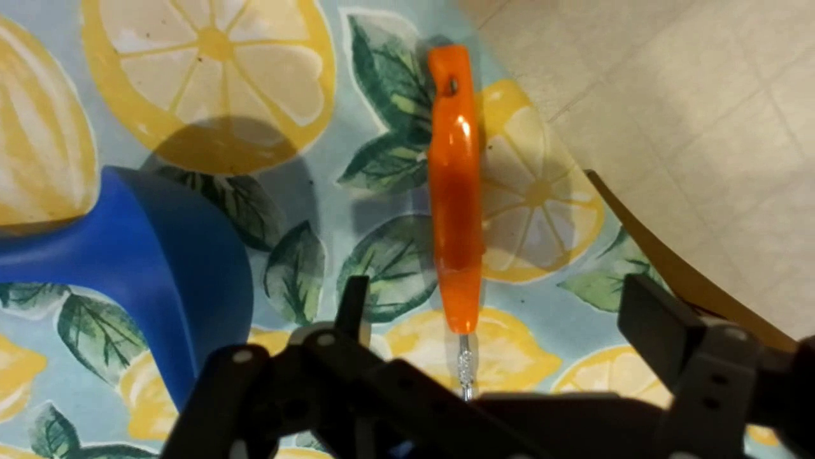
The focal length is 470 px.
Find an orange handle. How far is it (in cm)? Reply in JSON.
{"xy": [454, 167], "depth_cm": 15.9}
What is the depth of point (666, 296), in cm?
13.6
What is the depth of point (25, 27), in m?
0.14
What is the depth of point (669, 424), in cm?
7.7
